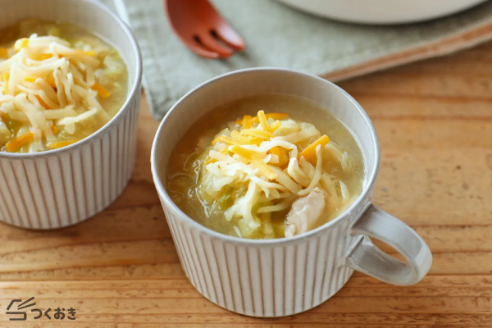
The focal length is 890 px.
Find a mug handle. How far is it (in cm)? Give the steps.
Pixel: (394, 239)
Opposite edges: (352, 225), (425, 274)
Span in pixels = sqrt((425 - 352)**2 + (274 - 225)**2) = 88 px
Physical span ~ 3.7 cm
Distance from the camera = focal length * physical span / span in pixels = 890 * 3.7 / 88 = 37.4 cm
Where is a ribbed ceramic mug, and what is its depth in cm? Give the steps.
Pixel: (296, 255)
Opposite edges: (178, 102), (399, 284)
Span in pixels = sqrt((399 - 178)**2 + (284 - 102)**2) = 286 px
Physical span ~ 12.7 cm
Distance from the camera = focal length * physical span / span in pixels = 890 * 12.7 / 286 = 39.5 cm
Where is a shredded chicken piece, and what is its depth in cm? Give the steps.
Pixel: (305, 213)
Opposite edges: (286, 236), (321, 191)
Span in pixels = sqrt((321 - 286)**2 + (236 - 191)**2) = 57 px
Physical span ~ 2.5 cm
Distance from the camera = focal length * physical span / span in pixels = 890 * 2.5 / 57 = 39.0 cm
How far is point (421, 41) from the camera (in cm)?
53.2
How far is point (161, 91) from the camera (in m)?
0.513
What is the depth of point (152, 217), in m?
0.464
